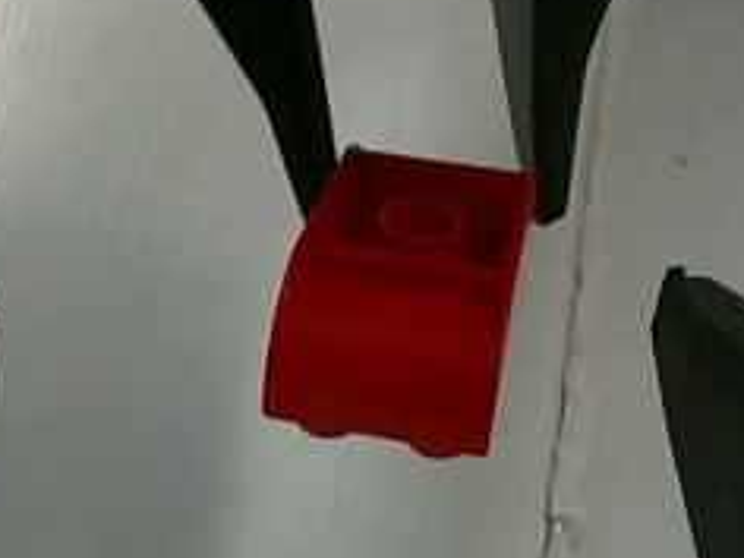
Prompt: How much is the width of the red lego at [405, 266]? [metres] Roughly is fine.
Response: About 0.03 metres.

